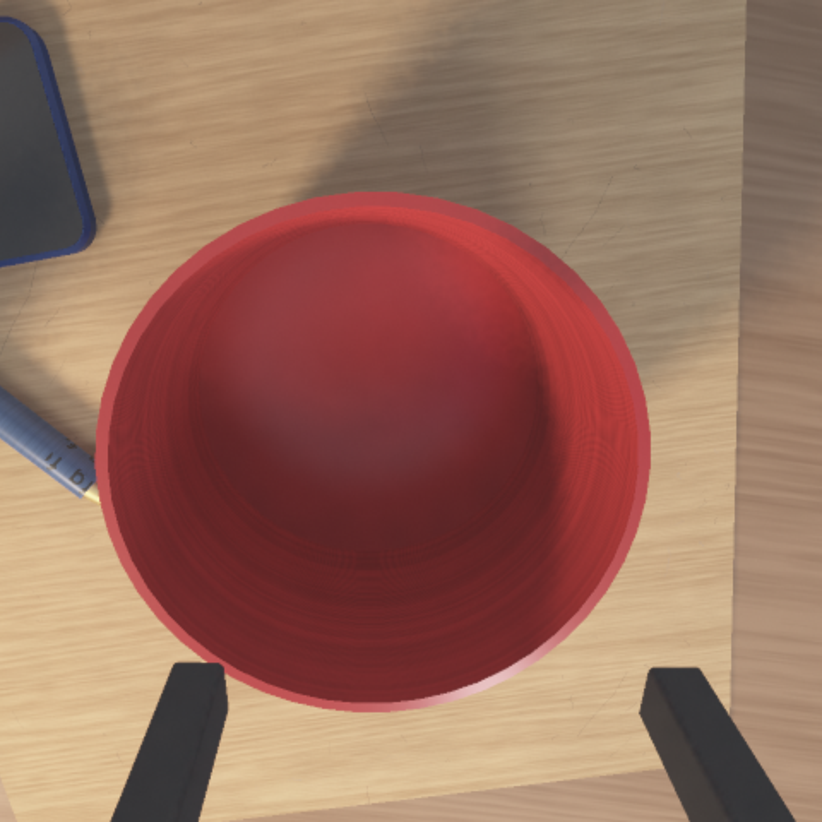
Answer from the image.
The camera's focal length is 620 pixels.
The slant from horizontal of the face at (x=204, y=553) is 89 degrees.
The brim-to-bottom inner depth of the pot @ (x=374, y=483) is 8.1 cm.
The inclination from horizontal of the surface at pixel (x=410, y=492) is 0 degrees.
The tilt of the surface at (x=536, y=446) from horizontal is 87 degrees.
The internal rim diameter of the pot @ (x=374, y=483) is 12.9 cm.
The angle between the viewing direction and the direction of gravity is 17 degrees.
